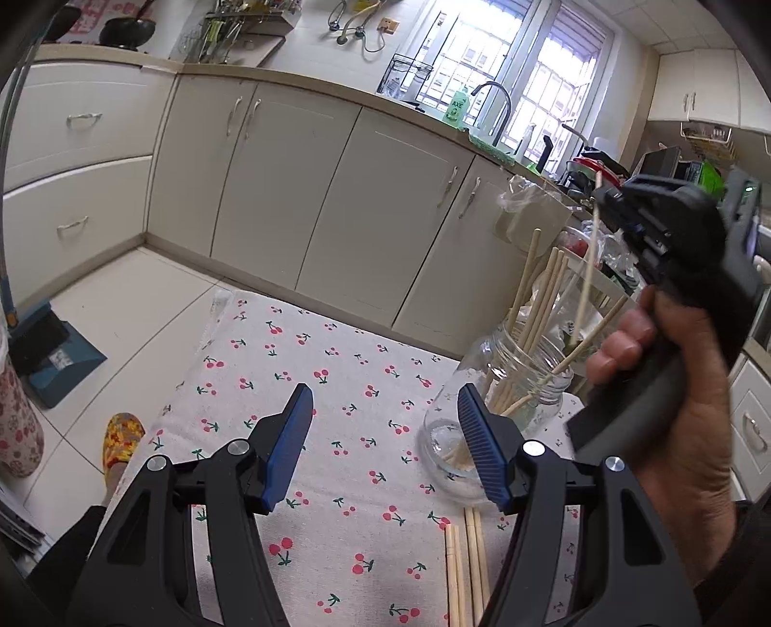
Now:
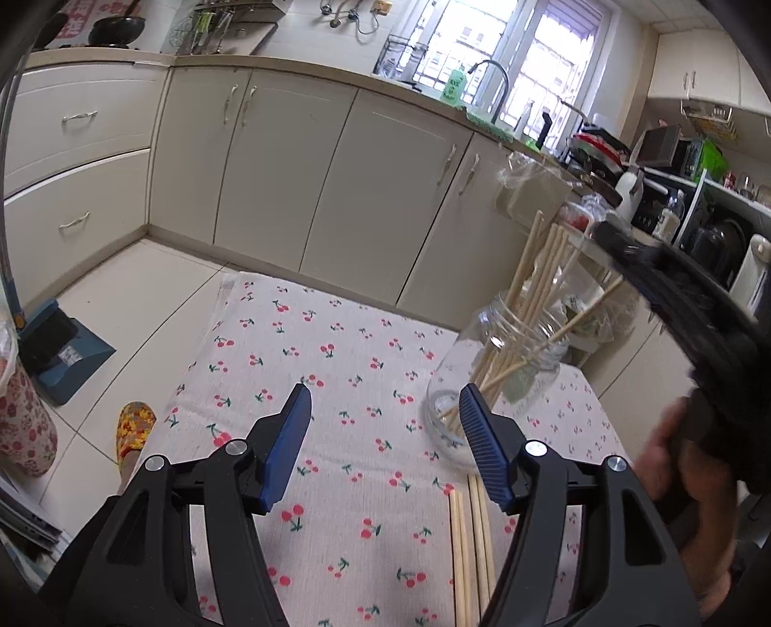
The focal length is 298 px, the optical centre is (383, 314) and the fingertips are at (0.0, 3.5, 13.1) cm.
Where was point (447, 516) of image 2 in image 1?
[442, 551]
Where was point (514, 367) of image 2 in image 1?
[518, 403]
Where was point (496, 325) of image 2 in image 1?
[497, 354]
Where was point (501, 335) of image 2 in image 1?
[503, 365]
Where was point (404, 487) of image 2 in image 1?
[398, 521]
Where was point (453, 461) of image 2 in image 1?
[449, 494]
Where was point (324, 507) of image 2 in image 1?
[315, 541]
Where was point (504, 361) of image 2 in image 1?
[503, 390]
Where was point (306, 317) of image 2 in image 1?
[300, 340]
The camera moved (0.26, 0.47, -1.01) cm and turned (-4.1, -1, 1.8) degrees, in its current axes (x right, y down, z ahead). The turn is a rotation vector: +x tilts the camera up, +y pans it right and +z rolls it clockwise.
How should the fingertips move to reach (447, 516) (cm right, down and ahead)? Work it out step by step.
Match in image 1: (442, 551)
Lens distortion: too large to triangulate
Estimated depth ≈ 16.8 cm
Right of the camera ≈ 4.4 cm
Down from the camera ≈ 14.0 cm
Offset = (right, down, depth) - fingertips = (4.4, 14.0, 16.8) - (0.0, 3.5, 13.1) = (4.4, 10.5, 3.7) cm
Between the fingers? no
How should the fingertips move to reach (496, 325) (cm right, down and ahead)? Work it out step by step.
Match in image 1: (497, 354)
Lens distortion: small
Without the rotation = (497, 354) rotated by (4.1, 1, -1.8) degrees = (503, 329)
Shift in x = 503 - 496 = 7 px, too small to triangulate
Estimated depth ≈ 19.2 cm
Right of the camera ≈ 7.6 cm
Down from the camera ≈ 0.8 cm
Offset = (right, down, depth) - fingertips = (7.6, 0.8, 19.2) - (0.0, 3.5, 13.1) = (7.6, -2.7, 6.1) cm
Between the fingers? no
